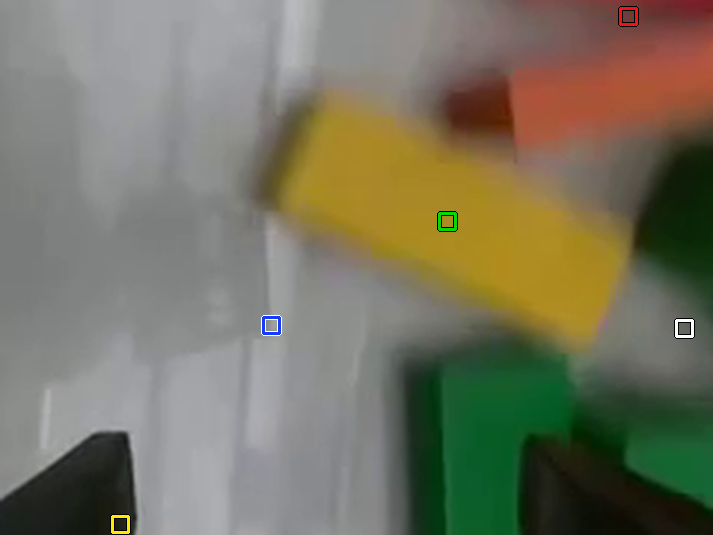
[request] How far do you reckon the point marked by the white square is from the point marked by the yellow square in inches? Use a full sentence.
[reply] The point marked by the white square and the point marked by the yellow square are 6.8in apart.
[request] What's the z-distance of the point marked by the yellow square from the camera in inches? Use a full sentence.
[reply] The camera depth at the point marked by the yellow square is 3.5in.
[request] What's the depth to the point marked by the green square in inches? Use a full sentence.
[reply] The point marked by the green square has a depth from the camera of 7.4in.
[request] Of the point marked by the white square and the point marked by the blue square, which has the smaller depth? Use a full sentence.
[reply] Comparing how far the point marked by the white square and the point marked by the blue square are from the camera, the nearer is the point marked by the blue square.
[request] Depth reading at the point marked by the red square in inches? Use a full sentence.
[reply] The camera depth at the point marked by the red square is 8.5in.
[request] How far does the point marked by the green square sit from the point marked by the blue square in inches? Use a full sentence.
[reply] The vector from the point marked by the blue square to the point marked by the green square has a length of 1.6in.
